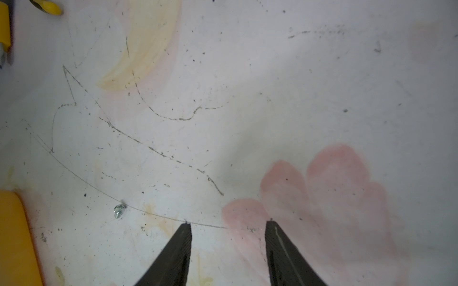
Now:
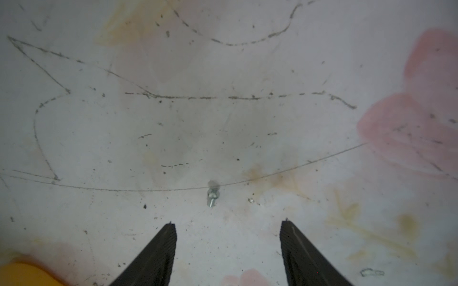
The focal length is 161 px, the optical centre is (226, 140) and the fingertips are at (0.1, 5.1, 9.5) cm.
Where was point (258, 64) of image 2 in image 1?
[169, 134]
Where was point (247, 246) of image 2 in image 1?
[132, 266]
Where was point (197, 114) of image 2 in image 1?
[129, 149]
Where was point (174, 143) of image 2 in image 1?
[112, 161]
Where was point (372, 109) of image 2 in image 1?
[234, 202]
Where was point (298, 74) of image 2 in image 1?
[191, 152]
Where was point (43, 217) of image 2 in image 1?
[37, 171]
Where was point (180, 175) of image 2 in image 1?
[109, 184]
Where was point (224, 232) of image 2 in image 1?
[121, 244]
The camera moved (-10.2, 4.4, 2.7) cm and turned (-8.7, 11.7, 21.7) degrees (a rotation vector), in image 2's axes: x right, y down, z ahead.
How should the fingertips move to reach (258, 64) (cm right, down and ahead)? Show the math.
In image 1: (169, 134)
Lens distortion: small
With the camera's turn undone = (169, 134) rotated by (8.7, -11.7, -21.7) degrees = (126, 139)
Disparity in x = 126 - 258 = -132 px
Pixels from centre = 126 - 226 = -100 px
Depth = (focal length × move right - pixels from centre × move ahead) / disparity = (161 × (-10.2) - (-100) × 2.7) / (-132) = (-1642.2 - (-270)) / (-132) = -1372.2 / (-132) = 10.4 cm
Right of the camera ≈ 2.1 cm
Down from the camera ≈ -4.6 cm
From the fingertips = (right, down, depth) - fingertips = (2.1, -4.6, 10.4) - (0.1, 5.1, 9.5) = (2.0, -9.7, 0.9) cm
If I closed now, would that point be between the fingertips? no
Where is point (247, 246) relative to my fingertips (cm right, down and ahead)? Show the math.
In image 1: (132, 266)
Lens distortion: small
With the camera's turn undone = (132, 266) rotated by (8.7, -11.7, -21.7) degrees = (149, 272)
Disparity in x = 149 - 247 = -98 px
Pixels from centre = 149 - 226 = -77 px
Depth = (focal length × move right - pixels from centre × move ahead) / disparity = (161 × (-10.2) - (-77) × 2.7) / (-98) = (-1642.2 - (-207.9)) / (-98) = -1434.3 / (-98) = 14.6 cm
Right of the camera ≈ 2.0 cm
Down from the camera ≈ 9.0 cm
From the fingertips = (right, down, depth) - fingertips = (2.0, 9.0, 14.6) - (0.1, 5.1, 9.5) = (1.9, 3.9, 5.1) cm
If I closed now, would that point be between the fingertips? no
